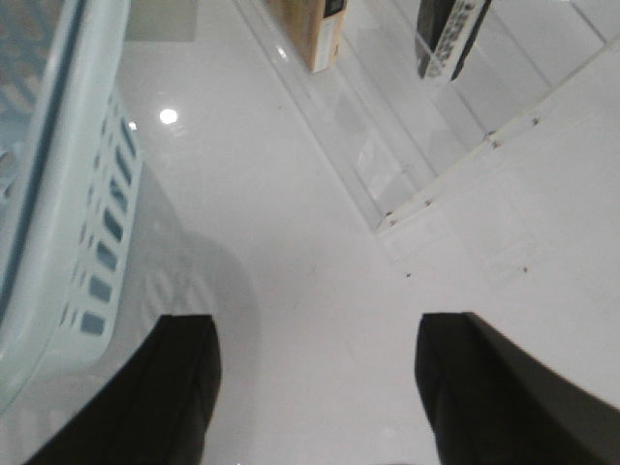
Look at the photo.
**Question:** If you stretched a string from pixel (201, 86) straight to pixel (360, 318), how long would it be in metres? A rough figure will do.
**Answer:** 0.23

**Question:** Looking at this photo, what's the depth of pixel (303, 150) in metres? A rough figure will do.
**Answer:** 0.38

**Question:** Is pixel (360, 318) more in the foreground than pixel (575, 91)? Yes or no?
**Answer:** Yes

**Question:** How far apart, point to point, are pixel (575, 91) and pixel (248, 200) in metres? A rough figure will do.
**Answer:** 0.30

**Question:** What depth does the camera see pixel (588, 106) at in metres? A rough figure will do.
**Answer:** 0.41

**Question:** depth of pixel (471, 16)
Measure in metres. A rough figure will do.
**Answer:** 0.26

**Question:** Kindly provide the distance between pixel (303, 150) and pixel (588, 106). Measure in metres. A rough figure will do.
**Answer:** 0.25

